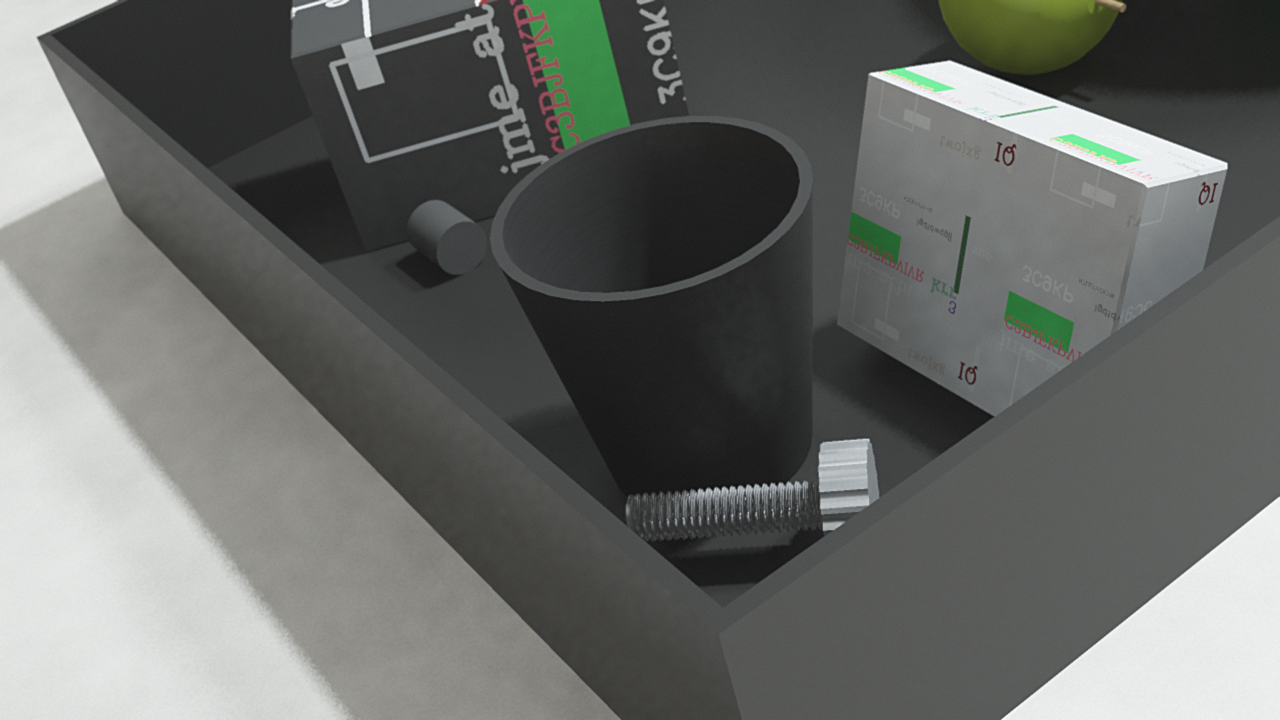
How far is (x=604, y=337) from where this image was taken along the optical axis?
1.134 ft

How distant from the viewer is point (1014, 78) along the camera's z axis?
1.719 feet

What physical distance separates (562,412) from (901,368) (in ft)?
0.309

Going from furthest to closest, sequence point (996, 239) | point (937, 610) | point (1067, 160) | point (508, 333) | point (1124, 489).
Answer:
point (508, 333), point (996, 239), point (1067, 160), point (1124, 489), point (937, 610)

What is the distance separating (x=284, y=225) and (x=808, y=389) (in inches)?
9.58

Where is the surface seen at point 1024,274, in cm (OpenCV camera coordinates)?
(9.0, -2.0, 36.4)

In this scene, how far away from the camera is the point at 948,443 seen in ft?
1.283

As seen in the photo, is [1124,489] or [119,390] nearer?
[1124,489]

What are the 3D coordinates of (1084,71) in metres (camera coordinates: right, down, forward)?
(0.148, -0.096, 0.518)

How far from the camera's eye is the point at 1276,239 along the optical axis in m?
0.312

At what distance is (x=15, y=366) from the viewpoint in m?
0.523

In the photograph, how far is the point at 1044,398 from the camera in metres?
0.289

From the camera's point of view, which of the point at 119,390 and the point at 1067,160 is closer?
the point at 1067,160

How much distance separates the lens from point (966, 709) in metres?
0.317

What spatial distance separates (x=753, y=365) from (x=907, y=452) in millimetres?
58

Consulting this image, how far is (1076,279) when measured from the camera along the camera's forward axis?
0.351m

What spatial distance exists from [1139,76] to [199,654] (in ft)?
1.117
